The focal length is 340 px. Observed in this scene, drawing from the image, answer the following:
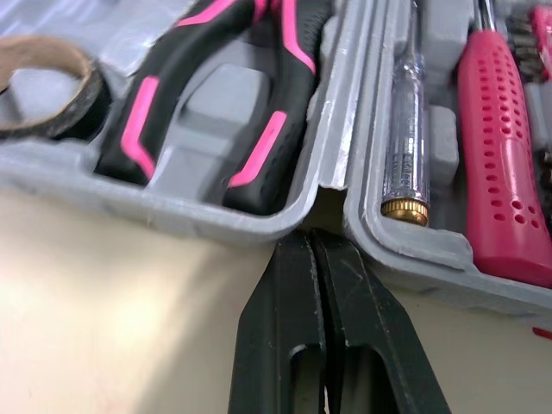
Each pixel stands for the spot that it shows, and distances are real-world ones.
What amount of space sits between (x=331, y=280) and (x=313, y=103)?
0.052 m

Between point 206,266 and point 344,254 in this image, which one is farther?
point 206,266

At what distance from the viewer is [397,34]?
0.364ft

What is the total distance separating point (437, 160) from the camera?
0.098 metres

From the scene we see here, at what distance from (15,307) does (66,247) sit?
2.0cm

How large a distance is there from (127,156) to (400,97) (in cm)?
8.0

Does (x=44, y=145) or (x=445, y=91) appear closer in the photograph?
(x=44, y=145)

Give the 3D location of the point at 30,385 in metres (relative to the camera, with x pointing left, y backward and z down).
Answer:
(0.062, -0.083, 0.044)

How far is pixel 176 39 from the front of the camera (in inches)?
3.94

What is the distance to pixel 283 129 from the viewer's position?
0.090 m

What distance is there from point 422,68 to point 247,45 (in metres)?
0.060

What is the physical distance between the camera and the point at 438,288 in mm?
81

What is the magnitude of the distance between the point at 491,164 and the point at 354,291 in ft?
0.204

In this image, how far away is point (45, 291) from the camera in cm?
9.2

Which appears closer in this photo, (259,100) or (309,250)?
(309,250)

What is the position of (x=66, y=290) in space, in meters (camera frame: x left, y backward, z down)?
(0.059, -0.093, 0.023)

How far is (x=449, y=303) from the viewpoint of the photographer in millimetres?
90

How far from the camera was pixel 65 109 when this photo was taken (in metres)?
0.087

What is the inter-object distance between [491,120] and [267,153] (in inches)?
2.83

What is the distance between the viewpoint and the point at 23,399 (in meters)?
0.082

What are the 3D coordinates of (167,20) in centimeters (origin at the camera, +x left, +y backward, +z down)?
(3.7, -11.2, -6.3)
